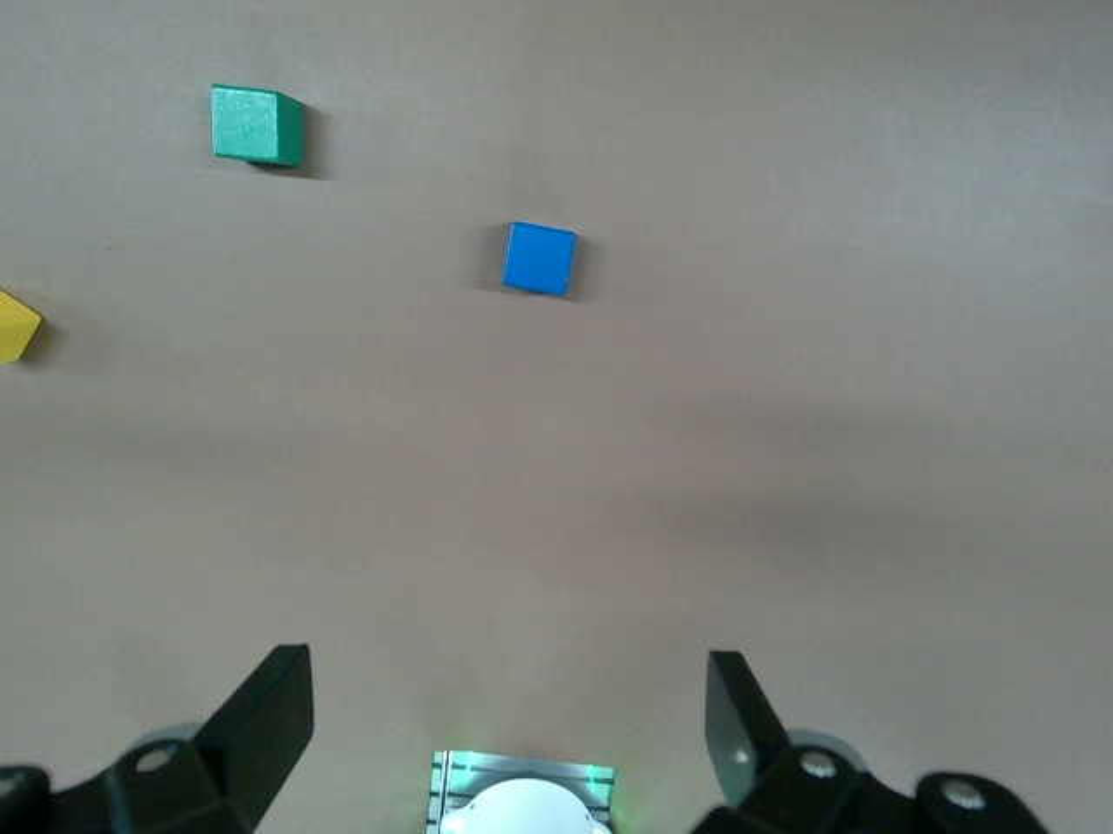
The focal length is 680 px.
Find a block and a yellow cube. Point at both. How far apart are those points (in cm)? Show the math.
Block: pixel (256, 122), depth ≈ 49.1 cm
Yellow cube: pixel (21, 320), depth ≈ 55.8 cm
Difference across the image ≈ 26.5 cm
Depth difference = 55.8 - 49.1 = 6.7 cm
Total distance = √(difference across the image² + depth difference²) = √(26.5² + 6.7²) = 27.3 cm
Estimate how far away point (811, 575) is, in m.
0.663
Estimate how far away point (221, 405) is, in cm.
60.5
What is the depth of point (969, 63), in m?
0.533
